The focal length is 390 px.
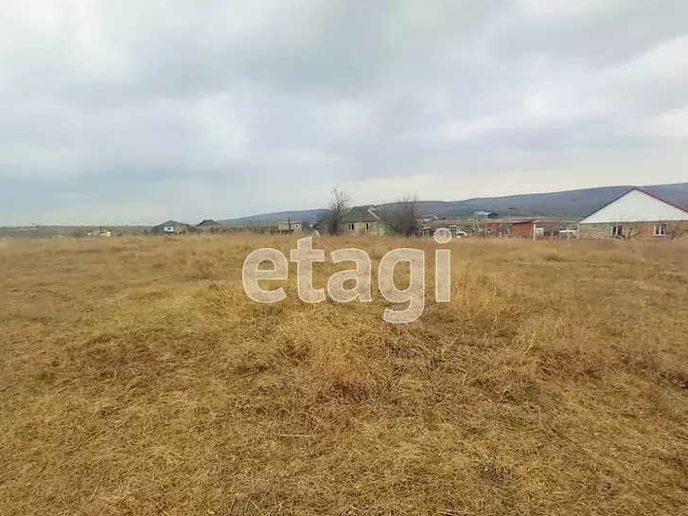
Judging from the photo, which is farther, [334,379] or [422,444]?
[334,379]

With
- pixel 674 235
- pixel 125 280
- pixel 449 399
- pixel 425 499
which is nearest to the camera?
pixel 425 499

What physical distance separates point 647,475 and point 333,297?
12.9ft

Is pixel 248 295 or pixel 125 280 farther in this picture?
pixel 125 280

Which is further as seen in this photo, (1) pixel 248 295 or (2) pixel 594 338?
(1) pixel 248 295

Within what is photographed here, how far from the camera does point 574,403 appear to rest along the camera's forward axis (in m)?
3.21

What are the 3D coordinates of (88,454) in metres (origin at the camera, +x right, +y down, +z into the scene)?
(-1.77, 1.37, 2.72)

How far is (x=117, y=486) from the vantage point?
2.41m

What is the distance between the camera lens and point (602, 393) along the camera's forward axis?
3.40 meters

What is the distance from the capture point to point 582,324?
497 centimetres

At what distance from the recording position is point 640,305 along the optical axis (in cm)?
619

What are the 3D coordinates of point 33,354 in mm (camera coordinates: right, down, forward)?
(-3418, 1070, 4334)

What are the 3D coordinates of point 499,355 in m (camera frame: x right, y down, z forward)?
(1.57, 0.99, 3.93)

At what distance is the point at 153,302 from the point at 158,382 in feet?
8.34

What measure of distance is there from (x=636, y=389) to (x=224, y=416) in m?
3.61

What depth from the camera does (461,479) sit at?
7.89 ft

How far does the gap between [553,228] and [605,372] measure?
35.3m

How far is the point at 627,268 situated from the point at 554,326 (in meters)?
7.46

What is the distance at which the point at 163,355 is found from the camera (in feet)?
13.9

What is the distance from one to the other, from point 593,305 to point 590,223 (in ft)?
95.2

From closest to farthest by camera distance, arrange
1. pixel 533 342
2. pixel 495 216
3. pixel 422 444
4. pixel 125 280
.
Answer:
1. pixel 422 444
2. pixel 533 342
3. pixel 125 280
4. pixel 495 216

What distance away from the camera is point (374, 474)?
8.10 ft

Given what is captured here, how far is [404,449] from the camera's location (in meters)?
2.69
